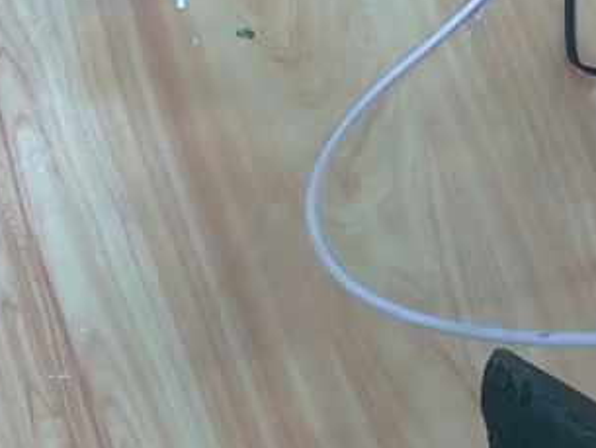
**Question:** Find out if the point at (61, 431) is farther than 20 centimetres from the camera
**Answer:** yes

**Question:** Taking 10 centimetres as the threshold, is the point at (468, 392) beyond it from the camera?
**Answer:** yes

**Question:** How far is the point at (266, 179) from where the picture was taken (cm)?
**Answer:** About 27.8 centimetres from the camera.

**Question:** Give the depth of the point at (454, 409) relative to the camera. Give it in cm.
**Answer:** Close to 26.9 centimetres.

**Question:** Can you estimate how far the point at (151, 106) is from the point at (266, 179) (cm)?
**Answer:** Best guess: 4.5 centimetres.

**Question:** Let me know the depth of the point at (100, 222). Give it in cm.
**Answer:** Roughly 27.1 centimetres from the viewpoint.

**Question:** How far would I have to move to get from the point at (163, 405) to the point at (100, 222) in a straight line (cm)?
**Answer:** Roughly 6.2 centimetres.

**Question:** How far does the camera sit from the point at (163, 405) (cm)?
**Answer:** It's 26.2 centimetres away.

